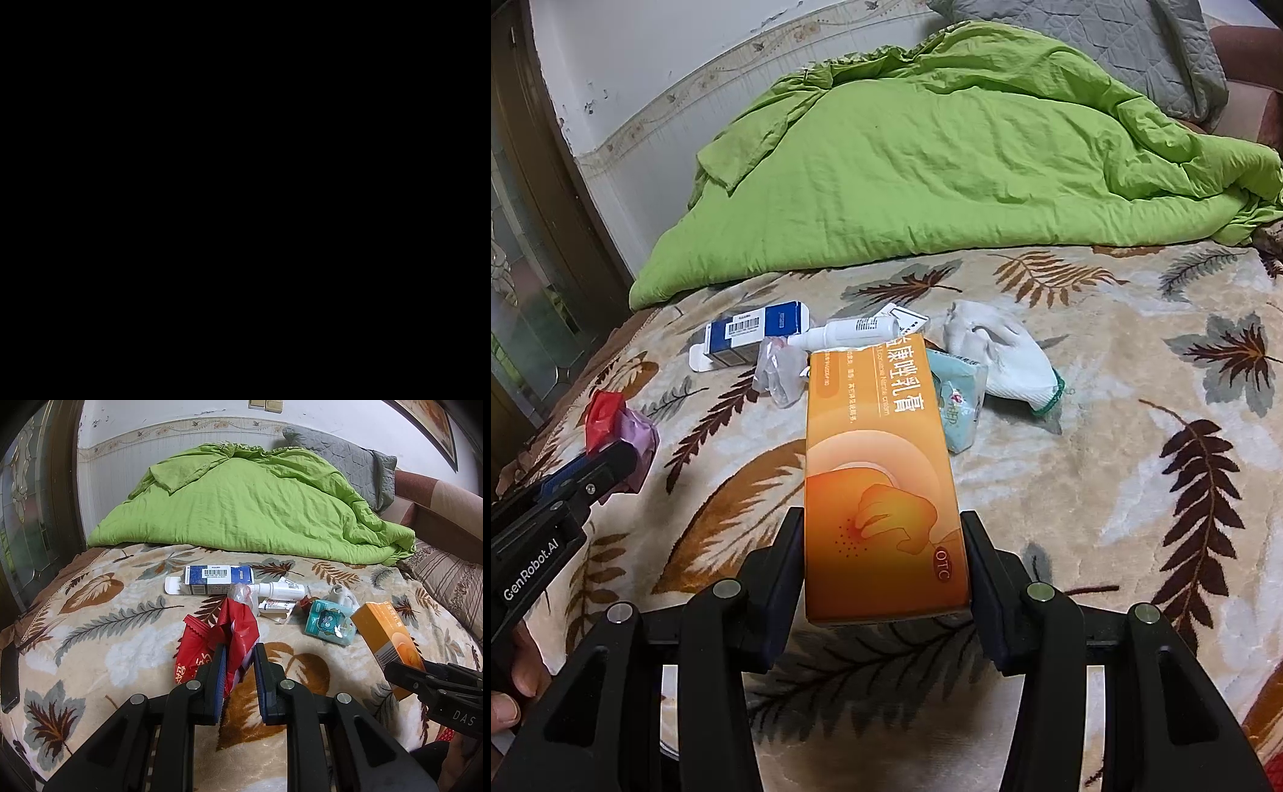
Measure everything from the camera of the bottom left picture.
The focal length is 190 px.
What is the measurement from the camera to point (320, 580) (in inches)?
16.12

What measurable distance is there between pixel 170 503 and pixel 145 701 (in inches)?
22.85

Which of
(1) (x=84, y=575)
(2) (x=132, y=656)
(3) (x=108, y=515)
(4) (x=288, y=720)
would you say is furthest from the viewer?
(3) (x=108, y=515)

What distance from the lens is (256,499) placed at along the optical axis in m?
0.55

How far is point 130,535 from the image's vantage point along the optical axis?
47.7 cm

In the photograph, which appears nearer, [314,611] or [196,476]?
[314,611]

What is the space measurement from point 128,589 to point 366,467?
1.14 m

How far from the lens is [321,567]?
47.3 centimetres

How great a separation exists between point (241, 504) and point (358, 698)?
570 mm

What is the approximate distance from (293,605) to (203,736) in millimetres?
242

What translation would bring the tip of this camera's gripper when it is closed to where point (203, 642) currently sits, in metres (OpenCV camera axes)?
(-0.028, -0.002, 0.007)

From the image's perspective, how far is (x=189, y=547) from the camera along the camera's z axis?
0.50 meters

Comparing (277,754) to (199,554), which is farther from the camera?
(199,554)

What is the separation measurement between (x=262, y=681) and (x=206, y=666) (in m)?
0.03

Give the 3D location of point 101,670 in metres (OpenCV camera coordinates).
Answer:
(-0.177, 0.089, 0.175)

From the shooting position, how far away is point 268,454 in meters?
0.66

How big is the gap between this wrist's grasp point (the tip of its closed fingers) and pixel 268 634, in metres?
0.14

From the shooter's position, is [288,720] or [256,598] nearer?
[288,720]

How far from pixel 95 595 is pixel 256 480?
614mm

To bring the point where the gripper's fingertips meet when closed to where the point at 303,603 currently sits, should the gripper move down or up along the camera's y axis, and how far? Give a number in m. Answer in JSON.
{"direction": "up", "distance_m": 0.030}

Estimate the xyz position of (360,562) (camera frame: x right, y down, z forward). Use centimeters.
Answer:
(40.9, -13.1, 53.2)

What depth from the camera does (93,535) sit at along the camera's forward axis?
1.566ft

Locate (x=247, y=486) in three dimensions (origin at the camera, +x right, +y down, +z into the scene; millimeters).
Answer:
(24, -391, 548)

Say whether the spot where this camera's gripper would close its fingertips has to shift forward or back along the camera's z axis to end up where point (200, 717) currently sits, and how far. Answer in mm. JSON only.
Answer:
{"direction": "back", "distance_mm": 66}

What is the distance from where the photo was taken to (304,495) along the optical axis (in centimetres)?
58.3

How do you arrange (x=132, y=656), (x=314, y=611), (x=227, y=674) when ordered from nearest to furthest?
(x=227, y=674) < (x=132, y=656) < (x=314, y=611)

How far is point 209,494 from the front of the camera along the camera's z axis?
0.51 m
